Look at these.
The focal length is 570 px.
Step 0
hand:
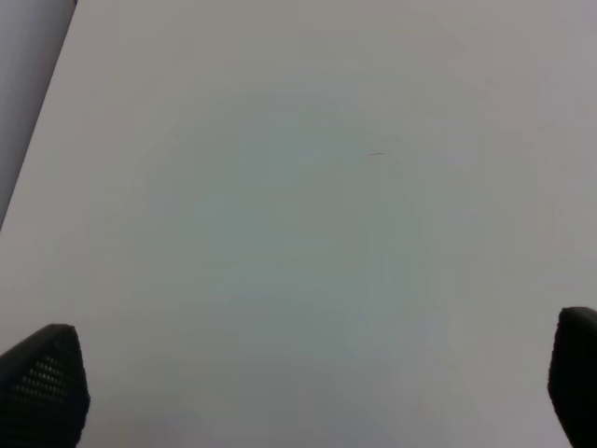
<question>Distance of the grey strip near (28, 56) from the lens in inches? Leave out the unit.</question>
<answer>20.9</answer>
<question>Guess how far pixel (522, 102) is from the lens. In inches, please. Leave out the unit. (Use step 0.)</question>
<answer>18.4</answer>
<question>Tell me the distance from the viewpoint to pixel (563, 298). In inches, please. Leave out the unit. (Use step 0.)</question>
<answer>14.7</answer>
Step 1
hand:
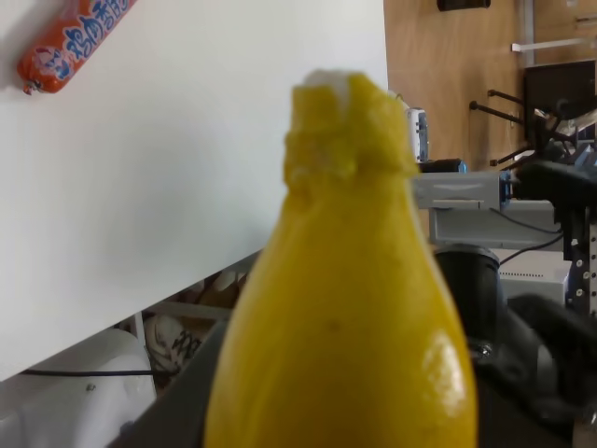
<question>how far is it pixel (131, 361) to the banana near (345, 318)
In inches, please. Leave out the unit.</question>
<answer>23.2</answer>
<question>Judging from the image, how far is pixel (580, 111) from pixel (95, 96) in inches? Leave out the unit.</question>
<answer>202.4</answer>
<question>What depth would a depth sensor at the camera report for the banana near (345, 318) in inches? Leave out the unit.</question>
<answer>2.8</answer>
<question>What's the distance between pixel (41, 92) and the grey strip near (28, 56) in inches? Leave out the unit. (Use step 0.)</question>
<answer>1.4</answer>
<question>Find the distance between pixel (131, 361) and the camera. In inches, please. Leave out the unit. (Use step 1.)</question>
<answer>24.2</answer>
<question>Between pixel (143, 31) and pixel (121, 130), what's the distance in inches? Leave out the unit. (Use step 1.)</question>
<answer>3.1</answer>
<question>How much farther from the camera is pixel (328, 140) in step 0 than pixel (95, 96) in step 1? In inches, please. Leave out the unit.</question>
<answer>2.8</answer>
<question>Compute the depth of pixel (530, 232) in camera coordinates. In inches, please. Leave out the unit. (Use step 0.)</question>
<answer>15.8</answer>
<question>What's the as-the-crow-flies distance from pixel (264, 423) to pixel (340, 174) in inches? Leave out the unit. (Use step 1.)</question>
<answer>1.3</answer>
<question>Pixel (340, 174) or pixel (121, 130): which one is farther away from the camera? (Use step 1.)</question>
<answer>pixel (121, 130)</answer>
